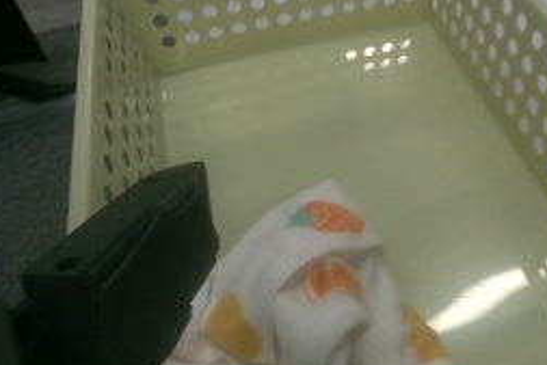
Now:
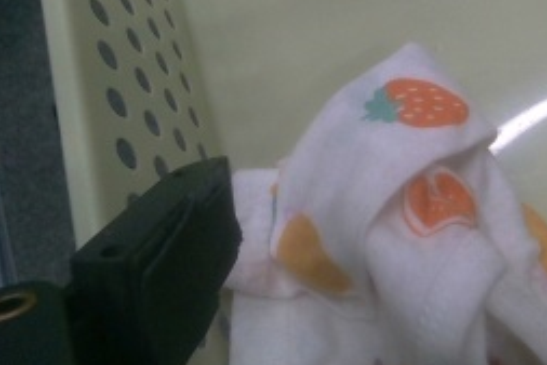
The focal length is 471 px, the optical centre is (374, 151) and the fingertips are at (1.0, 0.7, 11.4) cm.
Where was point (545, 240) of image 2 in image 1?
[417, 328]
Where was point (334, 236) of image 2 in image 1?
[251, 303]
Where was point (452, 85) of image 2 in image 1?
[356, 209]
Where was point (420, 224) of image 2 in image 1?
[315, 294]
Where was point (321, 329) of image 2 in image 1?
out of view
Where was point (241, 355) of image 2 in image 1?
out of view
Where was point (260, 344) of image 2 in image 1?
out of view
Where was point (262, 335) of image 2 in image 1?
out of view
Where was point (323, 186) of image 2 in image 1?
[249, 270]
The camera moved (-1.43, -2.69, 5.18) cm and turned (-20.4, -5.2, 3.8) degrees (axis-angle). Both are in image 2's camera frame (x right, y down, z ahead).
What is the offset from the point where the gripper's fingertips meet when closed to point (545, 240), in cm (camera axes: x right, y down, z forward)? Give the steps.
In image 1: (417, 328)
Lens distortion: small
With the camera's turn undone = (417, 328) rotated by (20.4, 5.2, -3.8) degrees = (463, 149)
Disparity in y = 149 − 240 = -91 px
Pixels from centre = 149 − 151 = -2 px
Depth = (focal length × move down − pixels from centre × move ahead) / disparity = (471 × (-2.69) − (-2) × 5.18) / (-91) = (-1266.99 − (-10.36)) / (-91) = -1256.63 / (-91) = 13.8 cm
Right of the camera = (x − centre x) × depth / focal length = (545 − 374) × 13.8 / 471 = 5.0 cm
Down from the camera = (y − centre y) × depth / focal length = (240 − 151) × 13.8 / 471 = 2.6 cm
From the fingertips = (right, down, depth) − fingertips = (5.0, 2.6, 13.8) − (1.0, 0.7, 11.4) = (4.0, 1.9, 2.4) cm
Between the fingers? no
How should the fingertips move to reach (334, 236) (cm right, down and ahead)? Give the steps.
In image 1: (251, 303)
Lens distortion: small
With the camera's turn undone = (251, 303) rotated by (20.4, 5.2, -3.8) degrees = (305, 135)
Disparity in y = 135 − 236 = -101 px
Pixels from centre = 135 − 151 = -16 px
Depth = (focal length × move down − pixels from centre × move ahead) / disparity = (471 × (-2.69) − (-16) × 5.18) / (-101) = (-1266.99 − (-82.88)) / (-101) = -1184.11 / (-101) = 11.7 cm
Right of the camera = (x − centre x) × depth / focal length = (334 − 374) × 11.7 / 471 = -1.0 cm
Down from the camera = (y − centre y) × depth / focal length = (236 − 151) × 11.7 / 471 = 2.1 cm
From the fingertips = (right, down, depth) − fingertips = (-1.0, 2.1, 11.7) − (1.0, 0.7, 11.4) = (-2.0, 1.4, 0.3) cm
Between the fingers? maybe
